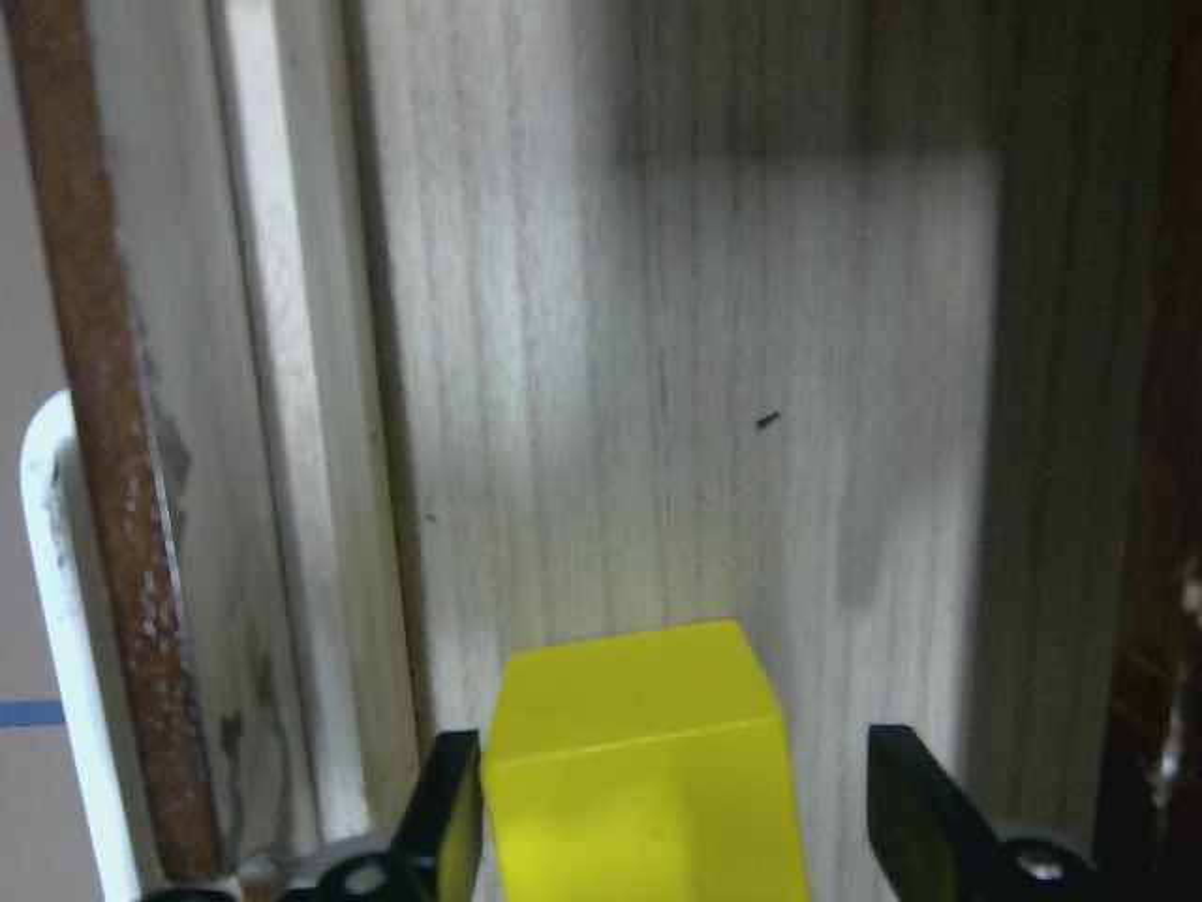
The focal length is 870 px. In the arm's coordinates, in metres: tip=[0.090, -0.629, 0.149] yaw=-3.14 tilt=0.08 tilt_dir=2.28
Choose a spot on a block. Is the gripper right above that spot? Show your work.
Block: at (635, 775)
Going straight down, the gripper lands at: (673, 766)
Gap right in the image: about -0.009 m
Gap up in the image: about 0.011 m
Image right, in the arm's axes = (cos(yaw), sin(yaw)) = (cos(-3.14), sin(-3.14)) = (-1.000, -0.002)
Image up, in the arm's axes = (-sin(yaw), cos(yaw)) = (0.002, -1.000)
Move = gap right * image right + gap up * image up = -0.009 * (-1.000, -0.002) + 0.011 * (0.002, -1.000) = (0.009, -0.011) m
New position = tip + move = (0.090, -0.629) + (0.009, -0.011) = (0.099, -0.640) m
Distance to move = sqrt(0.009^2 + (-0.011)^2) = 0.014 m
Lined up (within 0.02 m)? 0.014 < 0.02, so yes
